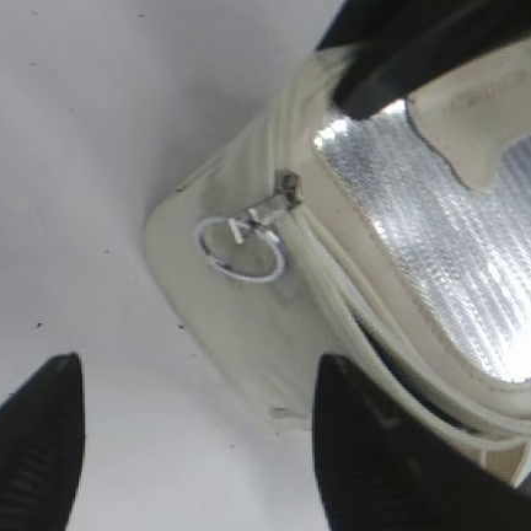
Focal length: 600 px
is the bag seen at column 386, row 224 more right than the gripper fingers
Yes.
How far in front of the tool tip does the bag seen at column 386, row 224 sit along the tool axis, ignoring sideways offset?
The bag seen at column 386, row 224 is 78 millimeters ahead.
